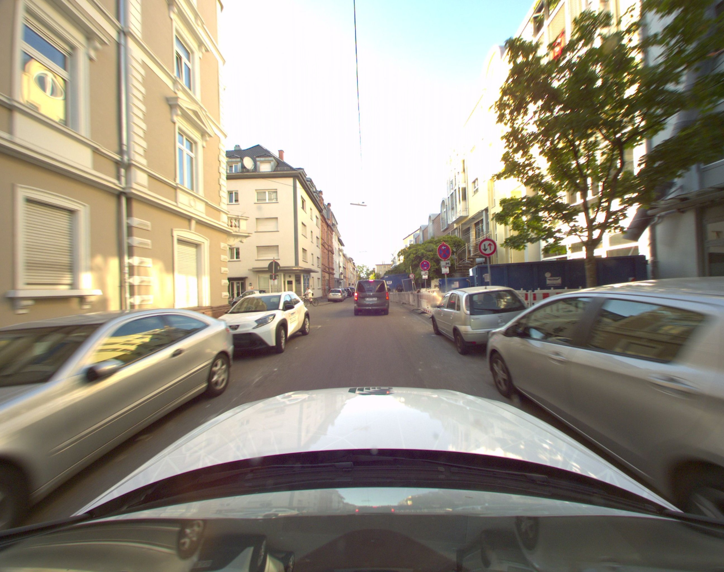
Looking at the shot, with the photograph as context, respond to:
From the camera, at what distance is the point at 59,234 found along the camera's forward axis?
237 inches

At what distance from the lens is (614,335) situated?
2188mm

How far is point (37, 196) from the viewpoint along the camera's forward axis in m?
5.49

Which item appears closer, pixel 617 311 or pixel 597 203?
pixel 617 311

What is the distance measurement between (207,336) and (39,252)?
4.95 meters

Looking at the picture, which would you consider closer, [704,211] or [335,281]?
[704,211]

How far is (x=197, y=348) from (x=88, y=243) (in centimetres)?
541

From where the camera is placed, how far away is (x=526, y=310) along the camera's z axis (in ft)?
10.6

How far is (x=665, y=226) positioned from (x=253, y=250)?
27032 mm

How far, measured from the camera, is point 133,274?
7.44 metres

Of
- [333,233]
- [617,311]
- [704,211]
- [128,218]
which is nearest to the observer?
[617,311]

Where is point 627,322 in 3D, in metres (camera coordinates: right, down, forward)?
(2.10, 0.30, 2.18)

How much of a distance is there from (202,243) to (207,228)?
2.27ft

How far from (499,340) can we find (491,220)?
6.72 meters

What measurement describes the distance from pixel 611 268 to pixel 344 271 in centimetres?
7195

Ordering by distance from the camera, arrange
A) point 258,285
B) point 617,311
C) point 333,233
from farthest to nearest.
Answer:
point 333,233
point 258,285
point 617,311

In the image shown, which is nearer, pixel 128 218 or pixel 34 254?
pixel 34 254

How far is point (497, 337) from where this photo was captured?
3.86m

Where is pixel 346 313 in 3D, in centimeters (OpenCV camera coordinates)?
(-125, 171, 1629)

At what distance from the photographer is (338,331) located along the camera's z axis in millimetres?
9384

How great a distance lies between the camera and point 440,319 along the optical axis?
302 inches

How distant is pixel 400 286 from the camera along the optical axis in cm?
2374

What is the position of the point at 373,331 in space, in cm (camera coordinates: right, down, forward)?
(20, 156, 910)
